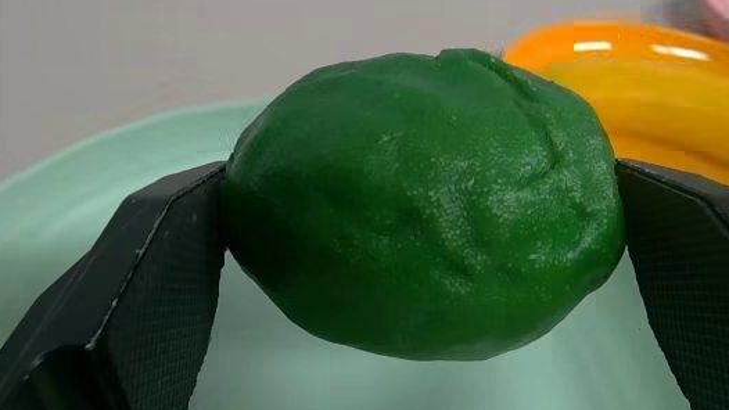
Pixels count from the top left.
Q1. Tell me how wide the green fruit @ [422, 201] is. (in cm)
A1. 6.4

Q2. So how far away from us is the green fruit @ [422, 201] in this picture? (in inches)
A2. 2.9

